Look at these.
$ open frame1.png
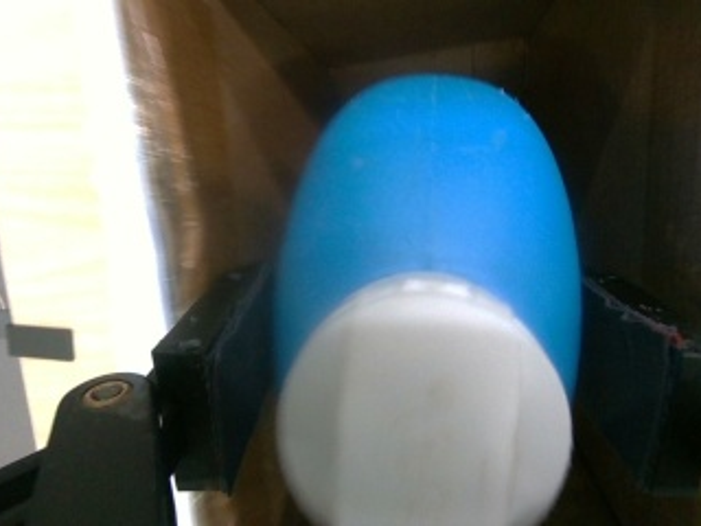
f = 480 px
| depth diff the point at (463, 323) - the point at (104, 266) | -220 mm |
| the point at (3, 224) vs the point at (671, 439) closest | the point at (671, 439) |
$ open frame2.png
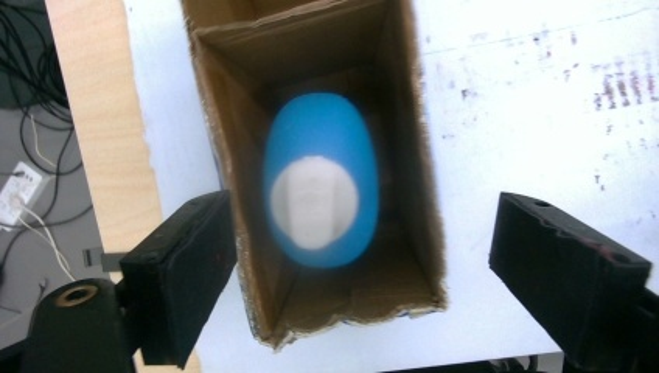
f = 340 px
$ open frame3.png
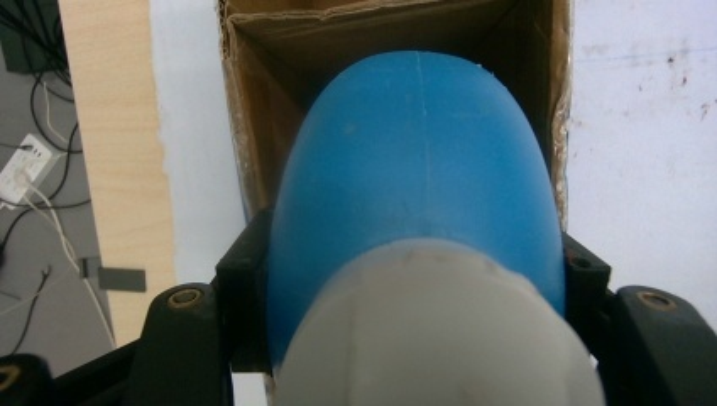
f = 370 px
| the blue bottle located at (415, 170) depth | 80 mm |
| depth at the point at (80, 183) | 967 mm |
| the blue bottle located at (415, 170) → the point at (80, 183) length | 1164 mm |
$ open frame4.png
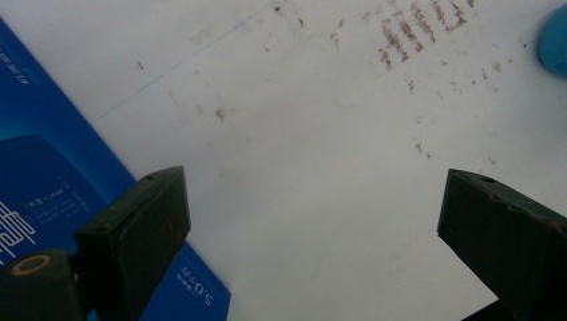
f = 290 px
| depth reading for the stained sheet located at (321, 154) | 222 mm |
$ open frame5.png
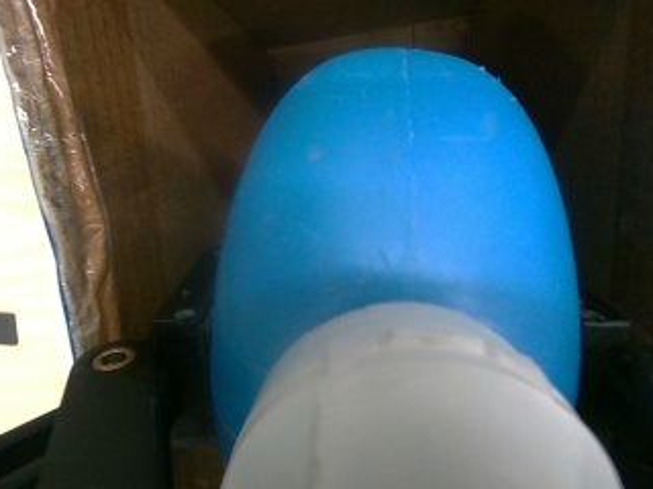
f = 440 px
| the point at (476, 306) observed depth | 68 mm |
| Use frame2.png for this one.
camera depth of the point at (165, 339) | 67 mm |
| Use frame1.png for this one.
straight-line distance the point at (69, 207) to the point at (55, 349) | 92 mm |
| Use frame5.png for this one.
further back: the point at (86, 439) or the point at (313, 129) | the point at (313, 129) |
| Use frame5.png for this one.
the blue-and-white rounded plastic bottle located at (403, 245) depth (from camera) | 69 mm |
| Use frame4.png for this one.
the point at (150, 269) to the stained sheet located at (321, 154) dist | 164 mm |
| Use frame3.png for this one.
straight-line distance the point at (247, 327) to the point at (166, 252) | 265 mm |
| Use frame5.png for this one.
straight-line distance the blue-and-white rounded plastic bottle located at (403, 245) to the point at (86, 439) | 51 mm |
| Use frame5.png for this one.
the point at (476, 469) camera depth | 46 mm |
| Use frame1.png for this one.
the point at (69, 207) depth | 277 mm |
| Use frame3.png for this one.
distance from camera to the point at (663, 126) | 262 mm |
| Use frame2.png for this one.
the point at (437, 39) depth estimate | 315 mm |
